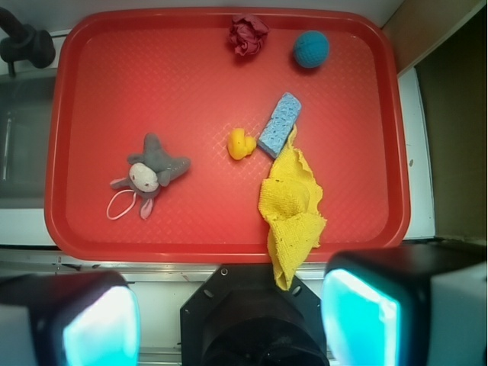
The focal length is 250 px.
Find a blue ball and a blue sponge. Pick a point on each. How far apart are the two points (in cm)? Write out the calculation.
Blue ball: at (311, 49), depth ≈ 26.9 cm
Blue sponge: at (279, 124), depth ≈ 27.2 cm
Gap in the image plane ≈ 9.1 cm
Depth gap = 27.2 − 26.9 = 0.3 cm
Straight-line distance = √(gap in the image plane² + depth gap²) = √(9.1² + 0.3²) = 9.1 cm
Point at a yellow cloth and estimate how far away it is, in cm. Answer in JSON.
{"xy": [292, 210], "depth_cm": 25.5}
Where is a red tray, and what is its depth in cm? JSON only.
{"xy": [75, 229], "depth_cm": 27.7}
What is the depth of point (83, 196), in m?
0.280
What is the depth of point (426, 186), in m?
0.300
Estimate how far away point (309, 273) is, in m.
0.282
